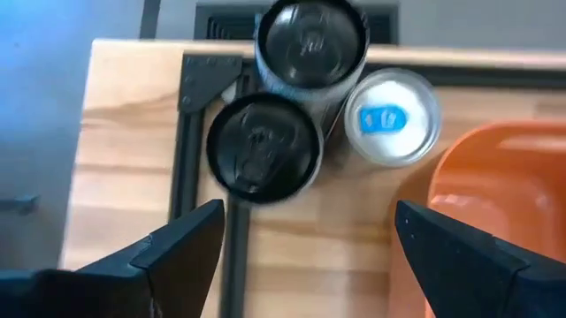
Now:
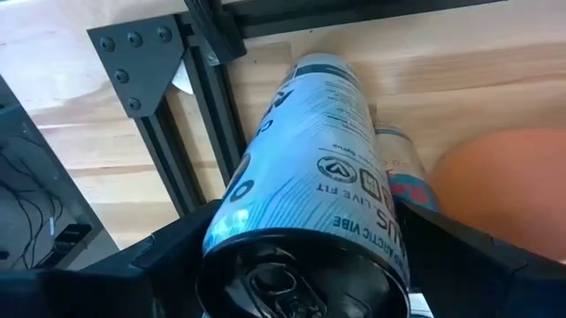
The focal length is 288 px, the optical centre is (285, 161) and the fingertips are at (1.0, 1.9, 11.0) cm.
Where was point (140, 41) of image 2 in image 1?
[214, 64]
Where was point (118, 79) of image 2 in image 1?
[187, 82]
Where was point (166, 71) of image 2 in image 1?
[222, 84]
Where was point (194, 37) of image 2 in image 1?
[249, 69]
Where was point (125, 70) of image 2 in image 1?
[194, 78]
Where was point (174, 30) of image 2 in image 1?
[239, 61]
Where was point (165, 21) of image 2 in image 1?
[235, 56]
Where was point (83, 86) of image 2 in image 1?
[149, 93]
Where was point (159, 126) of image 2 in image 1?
[195, 124]
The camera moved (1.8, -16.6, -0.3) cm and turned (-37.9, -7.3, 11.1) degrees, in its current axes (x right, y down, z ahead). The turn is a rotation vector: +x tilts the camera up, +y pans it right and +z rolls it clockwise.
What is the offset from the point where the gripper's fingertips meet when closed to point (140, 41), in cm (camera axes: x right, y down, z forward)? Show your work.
In image 1: (214, 64)
Lens distortion: small
Without the rotation = (214, 64) rotated by (37.9, 7.3, -11.1) degrees = (166, -229)
Shift in y = -229 - 41 = -270 px
Pixels from centre = -229 - 161 = -390 px
Depth = (focal length * move down - pixels from centre * move ahead) / shift = (288 * (-16.6) - (-390) * (-0.3)) / (-270) = (-4780.8 - 117) / (-270) = -4897.8 / (-270) = 18.1 cm
Right of the camera ≈ -9.3 cm
Down from the camera ≈ -7.7 cm
From the fingertips = (right, down, depth) - fingertips = (-9.3, -7.7, 18.1) - (1.0, 1.9, 11.0) = (-10.3, -9.6, 7.1) cm
Would the fingertips close on that exact spot? no
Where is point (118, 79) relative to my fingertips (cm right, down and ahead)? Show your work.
In image 1: (187, 82)
Lens distortion: small
Without the rotation = (187, 82) rotated by (37.9, 7.3, -11.1) degrees = (143, -172)
Shift in y = -172 - 79 = -251 px
Pixels from centre = -172 - 161 = -333 px
Depth = (focal length * move down - pixels from centre * move ahead) / shift = (288 * (-16.6) - (-333) * (-0.3)) / (-251) = (-4780.8 - 99.9) / (-251) = -4880.7 / (-251) = 19.4 cm
Right of the camera ≈ -11.4 cm
Down from the camera ≈ -5.6 cm
From the fingertips = (right, down, depth) - fingertips = (-11.4, -5.6, 19.4) - (1.0, 1.9, 11.0) = (-12.4, -7.5, 8.4) cm
Would the fingertips close on that exact spot? no
